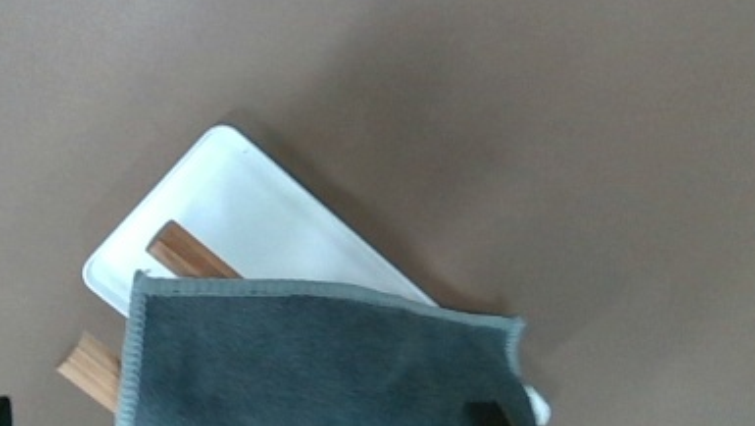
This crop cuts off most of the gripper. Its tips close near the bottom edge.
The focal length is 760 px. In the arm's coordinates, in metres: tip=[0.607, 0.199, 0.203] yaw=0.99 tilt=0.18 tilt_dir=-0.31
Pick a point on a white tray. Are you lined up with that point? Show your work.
White tray: pixel (228, 193)
Spot straight below the gripper: (245, 145)
Gap right in the image ≈ -0.008 m
Gap up in the image ≈ -0.024 m
Image right, in the arm's axes = (cos(yaw), sin(yaw)) = (cos(0.99), sin(0.99)) = (0.549, 0.836)
Image up, in the arm's axes = (-sin(yaw), cos(yaw)) = (-0.836, 0.549)
Move = gap right · image right + gap up · image up = -0.008 · (0.549, 0.836) + (-0.024) · (-0.836, 0.549) = (0.016, -0.020) m
New position = tip + move = (0.607, 0.199) + (0.016, -0.020) = (0.623, 0.179) m
Distance to move = √(0.016² + (-0.020)²) = 0.026 m
Lined up (within 0.02 m)? 0.026 ≥ 0.02, so no
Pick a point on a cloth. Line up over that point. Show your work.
Cloth: pixel (293, 405)
Spot straight below the gripper: (245, 145)
Gap right in the image ≈ 0.016 m
Gap up in the image ≈ -0.057 m
Image right, in the arm's axes = (cos(yaw), sin(yaw)) = (cos(0.99), sin(0.99)) = (0.549, 0.836)
Image up, in the arm's axes = (-sin(yaw), cos(yaw)) = (-0.836, 0.549)
Move = gap right · image right + gap up · image up = 0.016 · (0.549, 0.836) + (-0.057) · (-0.836, 0.549) = (0.056, -0.018) m
New position = tip + move = (0.607, 0.199) + (0.056, -0.018) = (0.663, 0.181) m
Distance to move = √(0.056² + (-0.018)²) = 0.059 m
Lined up already (within 0.02 m)? 0.059 ≥ 0.02, so no
